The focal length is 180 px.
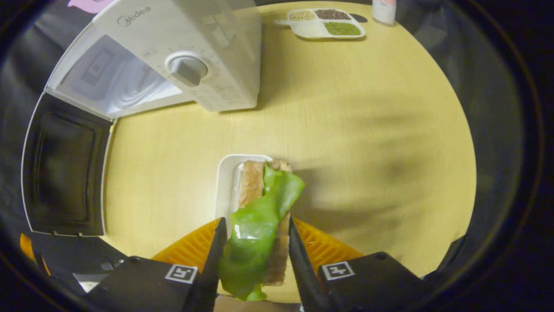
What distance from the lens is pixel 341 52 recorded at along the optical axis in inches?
10.11

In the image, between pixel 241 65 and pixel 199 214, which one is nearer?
pixel 241 65

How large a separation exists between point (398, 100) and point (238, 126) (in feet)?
0.84

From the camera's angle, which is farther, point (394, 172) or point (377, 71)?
point (377, 71)

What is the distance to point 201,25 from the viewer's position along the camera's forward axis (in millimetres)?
96

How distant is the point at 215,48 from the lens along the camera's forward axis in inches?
5.02

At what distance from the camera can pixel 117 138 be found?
0.32m

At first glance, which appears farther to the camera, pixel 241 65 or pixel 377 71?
pixel 377 71

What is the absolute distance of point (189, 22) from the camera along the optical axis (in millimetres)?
88

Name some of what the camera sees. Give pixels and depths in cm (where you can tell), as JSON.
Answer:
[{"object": "microwave", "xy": [196, 27], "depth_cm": 9.6}, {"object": "white plate", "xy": [228, 183], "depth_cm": 21.8}, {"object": "small bottle", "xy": [384, 2]}]

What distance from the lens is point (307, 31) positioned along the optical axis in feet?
0.90

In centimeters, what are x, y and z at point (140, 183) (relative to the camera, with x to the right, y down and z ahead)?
(-26.2, 6.4, 27.0)

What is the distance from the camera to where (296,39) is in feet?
0.92

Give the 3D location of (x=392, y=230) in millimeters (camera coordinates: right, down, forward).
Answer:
(158, 112, 182)

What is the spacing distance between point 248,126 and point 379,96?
0.21 m

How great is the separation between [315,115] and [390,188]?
0.504 ft

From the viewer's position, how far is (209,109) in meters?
0.24

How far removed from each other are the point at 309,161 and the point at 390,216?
14.2 centimetres
